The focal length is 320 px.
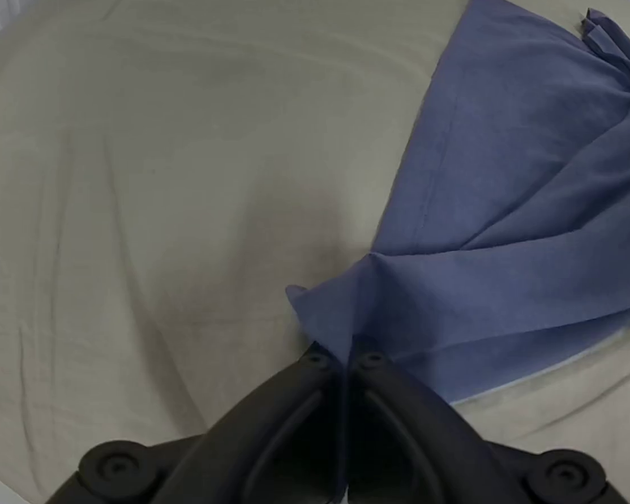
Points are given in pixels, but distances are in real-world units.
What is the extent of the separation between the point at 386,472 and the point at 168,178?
159 mm

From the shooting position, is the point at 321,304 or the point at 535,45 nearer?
the point at 321,304

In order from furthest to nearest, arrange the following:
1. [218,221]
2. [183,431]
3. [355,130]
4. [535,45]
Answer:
[535,45] > [355,130] > [218,221] > [183,431]

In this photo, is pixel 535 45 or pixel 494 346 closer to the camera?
pixel 494 346

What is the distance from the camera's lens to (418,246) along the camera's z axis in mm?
138

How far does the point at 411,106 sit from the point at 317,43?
0.091 metres

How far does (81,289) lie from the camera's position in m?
0.132

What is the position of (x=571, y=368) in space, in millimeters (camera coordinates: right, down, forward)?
(116, 60, 112)

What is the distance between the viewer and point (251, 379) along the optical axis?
0.118m

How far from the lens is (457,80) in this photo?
0.591 ft

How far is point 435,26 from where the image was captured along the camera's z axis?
21.8 cm

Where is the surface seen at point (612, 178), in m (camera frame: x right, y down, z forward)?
(0.174, -0.037, 0.129)

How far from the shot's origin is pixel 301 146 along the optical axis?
16.2 cm

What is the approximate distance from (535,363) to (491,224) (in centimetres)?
6.9

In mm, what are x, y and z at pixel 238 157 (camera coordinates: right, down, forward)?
(-41, -48, 160)

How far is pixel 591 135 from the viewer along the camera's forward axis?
0.511 ft

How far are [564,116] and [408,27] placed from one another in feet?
0.482

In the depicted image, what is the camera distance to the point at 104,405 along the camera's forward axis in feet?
0.365

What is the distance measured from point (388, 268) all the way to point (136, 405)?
0.119 meters

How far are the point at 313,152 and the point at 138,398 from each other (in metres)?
0.143

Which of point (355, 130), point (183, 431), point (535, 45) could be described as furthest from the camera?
point (535, 45)

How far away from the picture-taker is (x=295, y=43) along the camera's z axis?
0.202 meters

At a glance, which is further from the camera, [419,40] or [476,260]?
[419,40]
